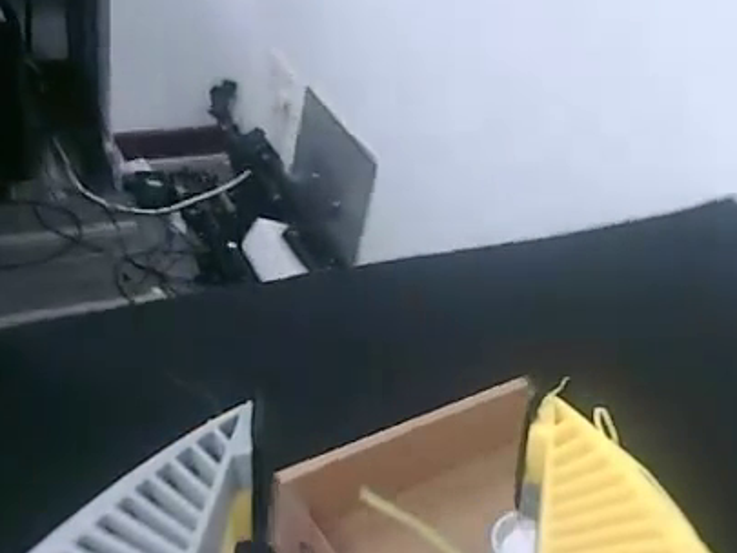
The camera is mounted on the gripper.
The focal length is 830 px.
closest to cam between the spot at pixel <583, 70> and the box @ <395, 484>?
box @ <395, 484>
What depth would a depth sensor at the camera report for the spot at pixel <410, 197> in centimetres? A rough figure will do.
128
Quick one: depth of the spot at pixel <175, 548> in centimetres? A rough figure will do.
9
For this image, determine the depth of the spot at pixel <455, 197>. Report lengths in centimetres. A rough figure will do.
117
Find the real distance, not the image one, between the box @ <395, 484> and the spot at pixel <8, 164>. Report lengths in centimetres. A rough figure will do.
154
Depth estimate for the spot at pixel <373, 224>, please. Report lengths in centimetres. A rough figure will do.
139
For the log: distance between the spot at pixel <583, 70> and the spot at pixel <373, 224> in centimetres? A rough figure will do.
54
